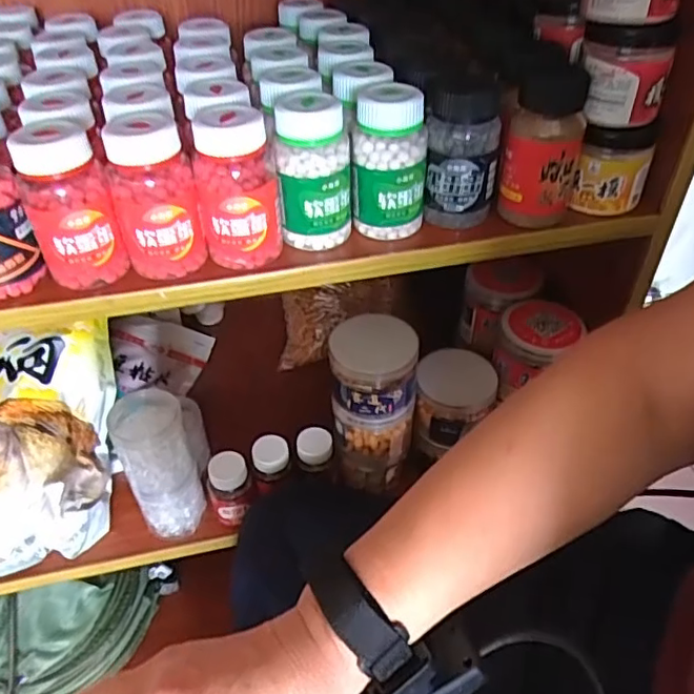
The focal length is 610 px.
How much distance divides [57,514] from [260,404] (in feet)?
0.948

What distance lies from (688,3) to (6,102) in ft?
1.600

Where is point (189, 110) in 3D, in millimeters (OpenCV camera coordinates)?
(-110, -165, 426)

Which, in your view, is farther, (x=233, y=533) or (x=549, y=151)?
(x=233, y=533)

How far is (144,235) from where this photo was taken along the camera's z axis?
0.402 meters

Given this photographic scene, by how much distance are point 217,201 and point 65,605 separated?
0.553 metres

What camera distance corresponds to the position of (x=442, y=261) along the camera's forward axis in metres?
0.452

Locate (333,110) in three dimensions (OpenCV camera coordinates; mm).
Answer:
(-9, -155, 399)

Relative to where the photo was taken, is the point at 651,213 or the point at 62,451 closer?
the point at 651,213

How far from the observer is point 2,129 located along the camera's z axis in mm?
408

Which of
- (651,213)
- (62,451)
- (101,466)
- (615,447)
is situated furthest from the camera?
(101,466)

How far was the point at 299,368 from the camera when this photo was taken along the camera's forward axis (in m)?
0.808

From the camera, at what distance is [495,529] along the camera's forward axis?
0.975 feet

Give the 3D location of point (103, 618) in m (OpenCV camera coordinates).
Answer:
(-0.291, 0.325, 0.729)

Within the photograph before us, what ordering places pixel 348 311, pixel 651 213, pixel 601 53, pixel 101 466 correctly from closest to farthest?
pixel 601 53
pixel 651 213
pixel 101 466
pixel 348 311

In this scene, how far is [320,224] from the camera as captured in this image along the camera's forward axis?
43.6cm

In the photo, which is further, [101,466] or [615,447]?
[101,466]

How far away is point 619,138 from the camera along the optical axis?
44.4 cm

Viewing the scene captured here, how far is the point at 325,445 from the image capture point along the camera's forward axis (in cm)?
61.8

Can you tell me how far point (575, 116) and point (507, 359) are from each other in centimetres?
25.1

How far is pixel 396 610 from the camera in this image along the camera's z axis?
0.961ft

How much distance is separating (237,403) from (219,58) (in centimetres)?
43.3

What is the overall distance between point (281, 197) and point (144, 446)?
0.834 ft
